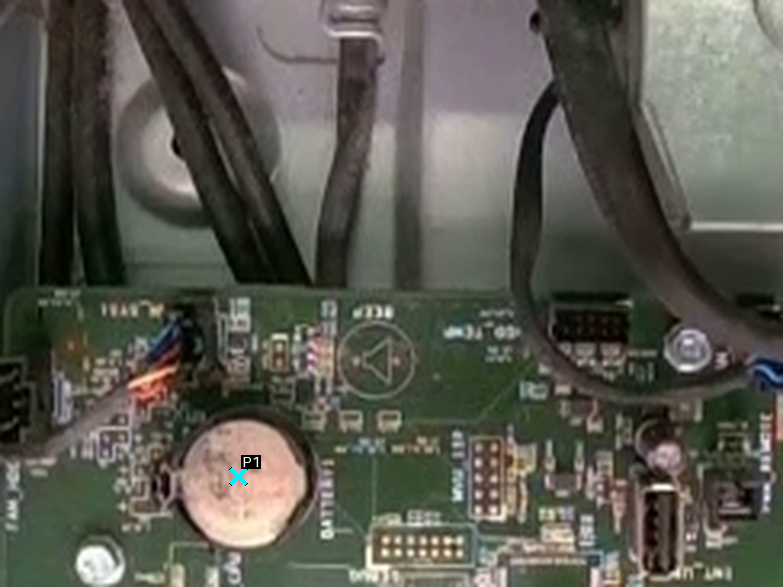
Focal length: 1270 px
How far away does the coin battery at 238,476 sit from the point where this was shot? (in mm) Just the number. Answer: 198
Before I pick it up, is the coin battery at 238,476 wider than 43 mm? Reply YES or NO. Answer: NO.
